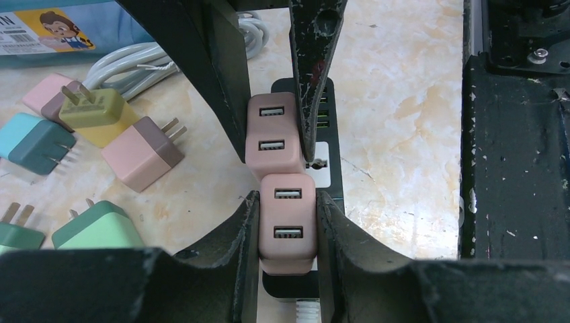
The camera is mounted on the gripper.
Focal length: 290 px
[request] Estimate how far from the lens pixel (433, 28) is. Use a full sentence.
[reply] Pixel (433, 28) is at a depth of 28.5 cm.
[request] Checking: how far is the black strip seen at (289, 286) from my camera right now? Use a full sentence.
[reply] The black strip seen at (289, 286) appears at a camera distance of 15.3 cm.
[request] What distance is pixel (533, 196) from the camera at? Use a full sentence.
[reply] From where the picture was taken, pixel (533, 196) is about 19.6 cm away.
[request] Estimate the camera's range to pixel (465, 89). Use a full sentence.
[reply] The depth of pixel (465, 89) is 24.9 cm.
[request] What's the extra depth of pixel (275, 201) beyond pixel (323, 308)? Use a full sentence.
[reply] Along the viewing axis, pixel (275, 201) lies beyond pixel (323, 308) by 3.3 cm.
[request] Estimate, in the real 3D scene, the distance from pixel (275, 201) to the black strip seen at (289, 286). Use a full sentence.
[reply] The vector from pixel (275, 201) to the black strip seen at (289, 286) has a length of 5.3 cm.
